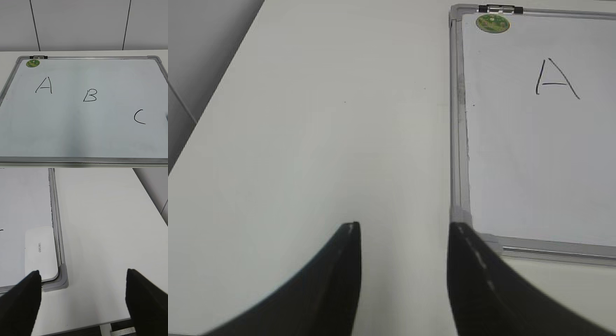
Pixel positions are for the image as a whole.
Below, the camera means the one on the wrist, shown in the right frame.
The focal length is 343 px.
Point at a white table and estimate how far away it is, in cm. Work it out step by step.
Location: (308, 126)
Edges: (174, 168), (448, 168)
Size in pixels = 448 - 174 = 274 px
Actual size ~ 33.0 cm
Distance = focal length * actual size / size in pixels = 343 * 33.0 / 274 = 41.3 cm
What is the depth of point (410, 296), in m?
0.326
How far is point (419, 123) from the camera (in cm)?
46.0
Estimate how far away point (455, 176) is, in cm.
40.5
